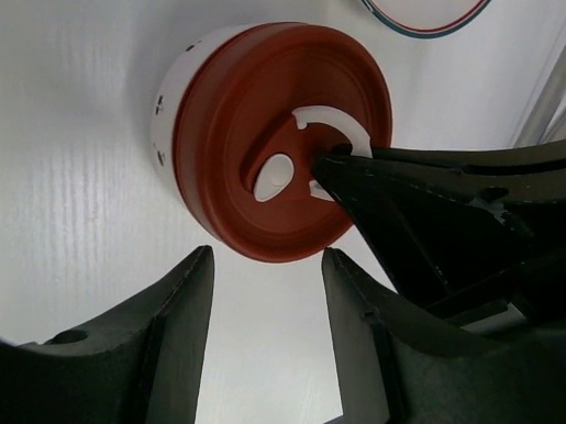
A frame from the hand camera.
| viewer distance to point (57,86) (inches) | 7.5 |
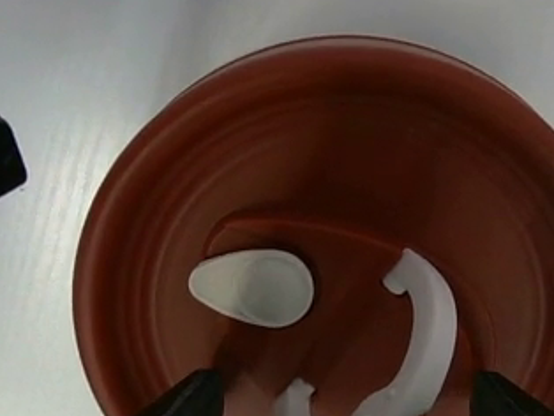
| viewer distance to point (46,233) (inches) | 8.3 |
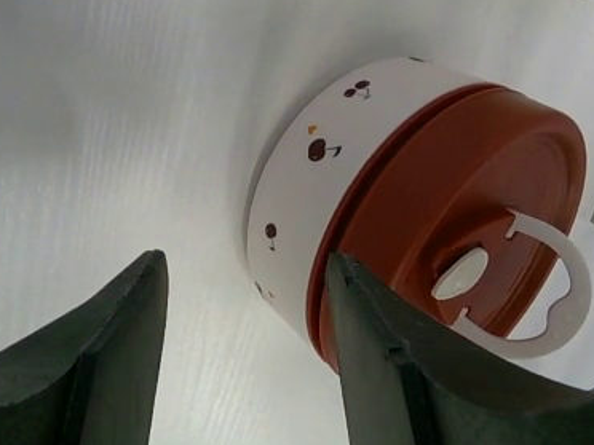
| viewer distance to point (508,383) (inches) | 3.0 |
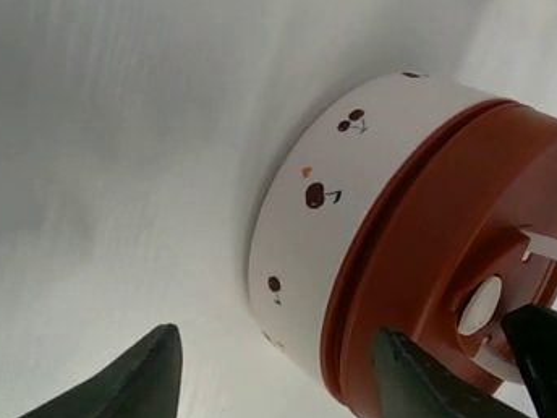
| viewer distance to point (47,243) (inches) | 6.1 |
